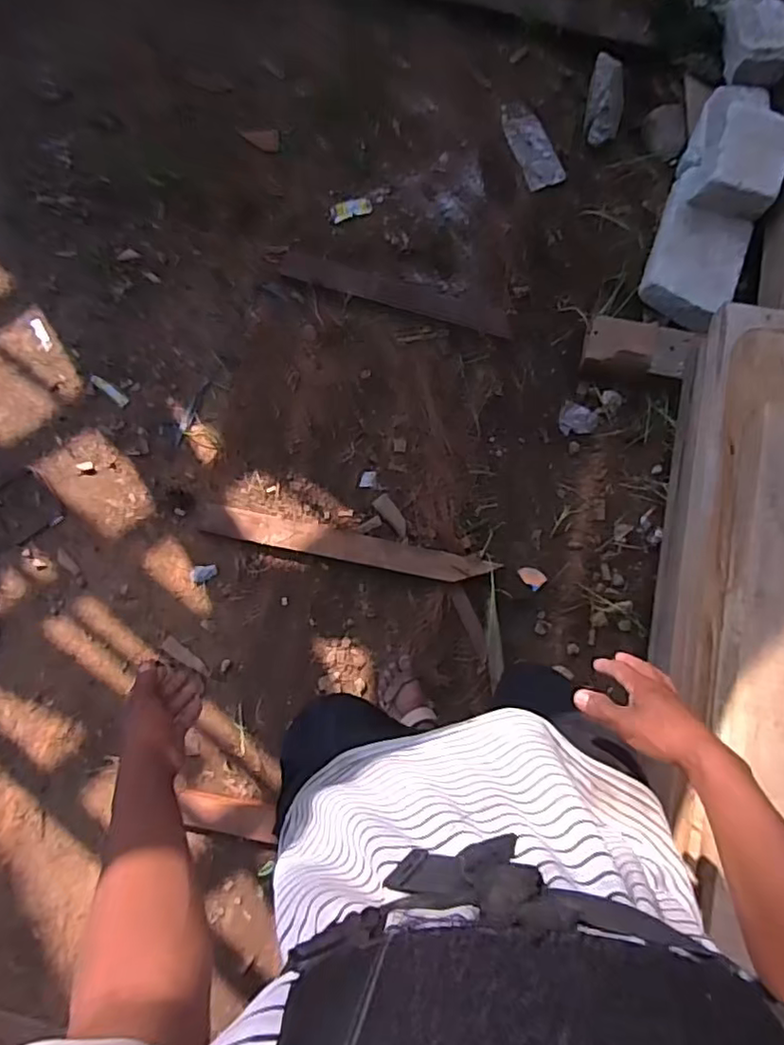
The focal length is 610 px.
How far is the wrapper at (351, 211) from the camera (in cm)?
157.2
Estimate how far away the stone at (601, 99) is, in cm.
154.9
